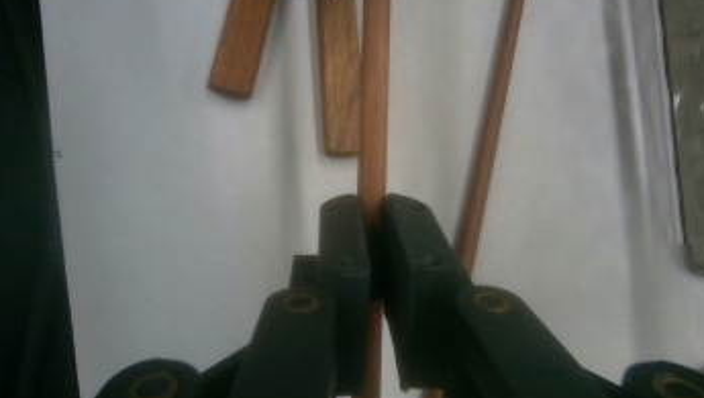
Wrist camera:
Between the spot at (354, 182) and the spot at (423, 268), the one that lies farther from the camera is the spot at (354, 182).
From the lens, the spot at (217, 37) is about 166 mm away.
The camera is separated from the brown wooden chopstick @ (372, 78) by 89 mm.
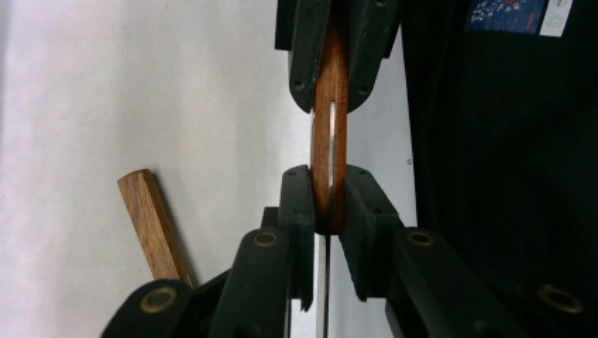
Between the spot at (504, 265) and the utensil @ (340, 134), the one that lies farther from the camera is the spot at (504, 265).
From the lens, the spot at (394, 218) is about 70 mm away.
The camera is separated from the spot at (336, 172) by 86 mm.
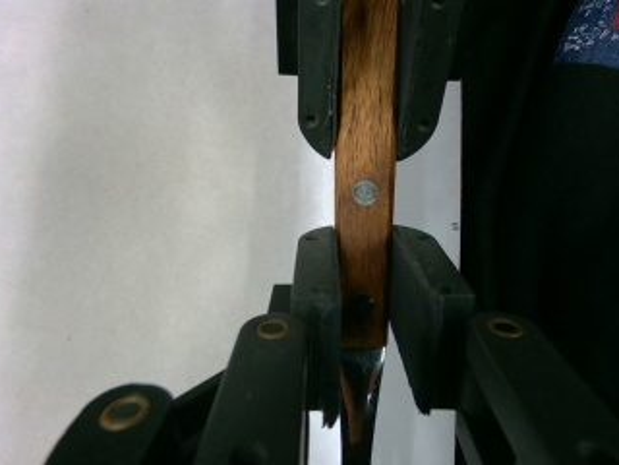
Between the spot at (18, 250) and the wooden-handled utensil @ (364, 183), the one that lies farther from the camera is the spot at (18, 250).
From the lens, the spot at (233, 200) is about 162 mm away.
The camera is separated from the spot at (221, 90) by 168 mm.
